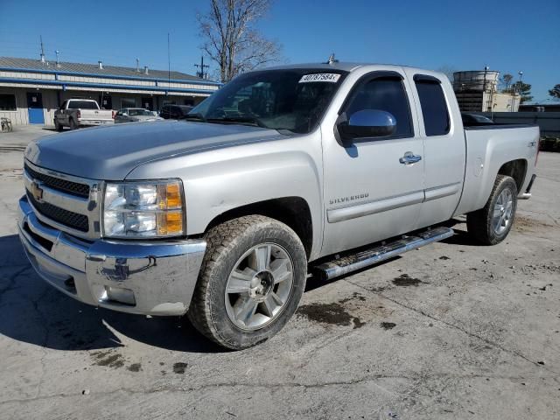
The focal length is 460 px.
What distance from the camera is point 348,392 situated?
258 cm

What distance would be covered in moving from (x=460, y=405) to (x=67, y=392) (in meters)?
2.14

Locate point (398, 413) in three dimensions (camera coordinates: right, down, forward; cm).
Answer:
(62, 106, 242)

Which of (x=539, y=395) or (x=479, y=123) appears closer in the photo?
(x=539, y=395)

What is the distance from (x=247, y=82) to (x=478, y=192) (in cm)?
268

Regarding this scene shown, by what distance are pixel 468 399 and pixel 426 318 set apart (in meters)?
1.02

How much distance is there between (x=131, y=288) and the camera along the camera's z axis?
2463 mm

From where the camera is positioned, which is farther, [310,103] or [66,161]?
[310,103]

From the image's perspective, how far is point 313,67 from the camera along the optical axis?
3848mm

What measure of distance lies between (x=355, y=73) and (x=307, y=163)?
1.01m

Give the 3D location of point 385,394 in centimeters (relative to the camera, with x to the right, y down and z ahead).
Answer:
(59, 103, 257)

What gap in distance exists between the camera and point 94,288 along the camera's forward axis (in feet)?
8.25

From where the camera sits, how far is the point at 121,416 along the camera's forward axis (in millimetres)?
2338

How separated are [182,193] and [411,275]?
2.79 meters

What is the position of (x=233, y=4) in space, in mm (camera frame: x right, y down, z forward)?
(-3295, -14441, 32500)

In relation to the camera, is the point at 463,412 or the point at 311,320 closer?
the point at 463,412

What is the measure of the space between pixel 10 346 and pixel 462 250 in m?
4.53

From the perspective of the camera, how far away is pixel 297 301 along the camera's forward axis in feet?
10.6

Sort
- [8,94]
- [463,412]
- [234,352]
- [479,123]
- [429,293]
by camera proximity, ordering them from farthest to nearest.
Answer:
[8,94], [479,123], [429,293], [234,352], [463,412]

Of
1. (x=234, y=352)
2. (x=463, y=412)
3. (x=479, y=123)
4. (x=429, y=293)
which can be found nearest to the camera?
(x=463, y=412)

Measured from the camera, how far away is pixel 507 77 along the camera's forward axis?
77938mm

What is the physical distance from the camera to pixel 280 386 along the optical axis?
2.62 meters

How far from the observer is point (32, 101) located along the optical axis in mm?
33969
